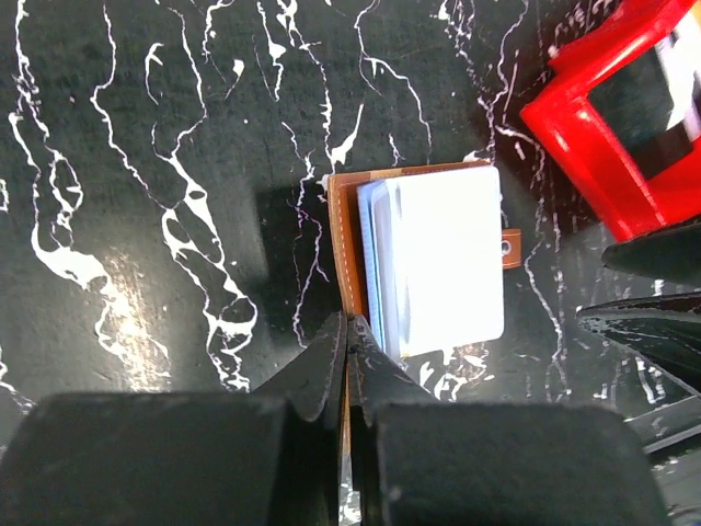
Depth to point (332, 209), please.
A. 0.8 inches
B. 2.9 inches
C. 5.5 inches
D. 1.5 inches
C
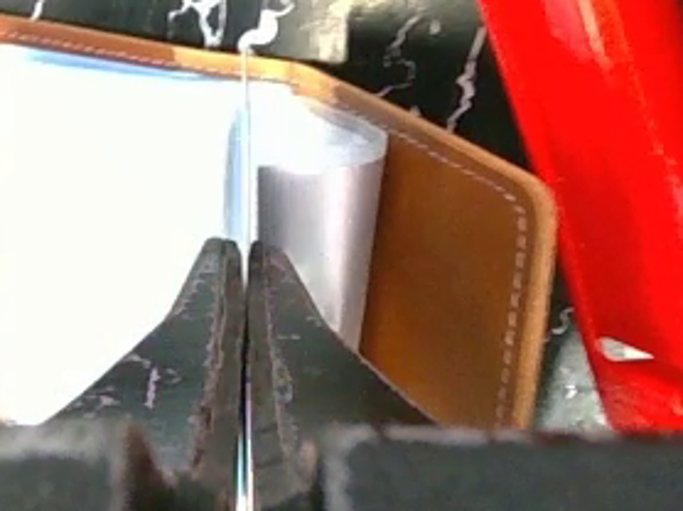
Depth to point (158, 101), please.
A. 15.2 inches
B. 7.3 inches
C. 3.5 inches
B
